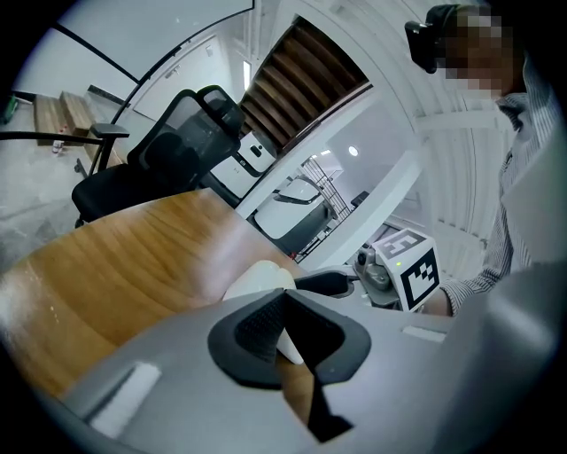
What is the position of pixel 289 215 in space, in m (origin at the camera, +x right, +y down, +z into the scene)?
(0.068, -0.104, 1.462)

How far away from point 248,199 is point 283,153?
199.5cm

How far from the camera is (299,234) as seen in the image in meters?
1.539

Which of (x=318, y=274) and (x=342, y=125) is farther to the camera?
(x=342, y=125)

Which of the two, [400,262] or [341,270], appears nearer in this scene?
[400,262]

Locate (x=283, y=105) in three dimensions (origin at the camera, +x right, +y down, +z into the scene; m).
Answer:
(0.000, -1.996, 1.779)

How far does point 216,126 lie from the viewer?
2.189 ft

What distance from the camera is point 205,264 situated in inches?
7.41

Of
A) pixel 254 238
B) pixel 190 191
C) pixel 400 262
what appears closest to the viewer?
pixel 400 262

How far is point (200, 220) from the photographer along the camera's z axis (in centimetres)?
26.3

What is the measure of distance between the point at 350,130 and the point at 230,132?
5.497m

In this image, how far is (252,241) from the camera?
0.425m

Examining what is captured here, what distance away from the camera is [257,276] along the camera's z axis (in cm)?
14.9

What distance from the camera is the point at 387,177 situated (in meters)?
1.280

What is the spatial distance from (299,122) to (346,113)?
116.2 cm

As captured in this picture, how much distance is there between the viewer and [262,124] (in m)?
2.250

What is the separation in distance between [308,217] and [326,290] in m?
1.344

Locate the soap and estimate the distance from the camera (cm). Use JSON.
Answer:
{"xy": [258, 279], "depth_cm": 14.6}
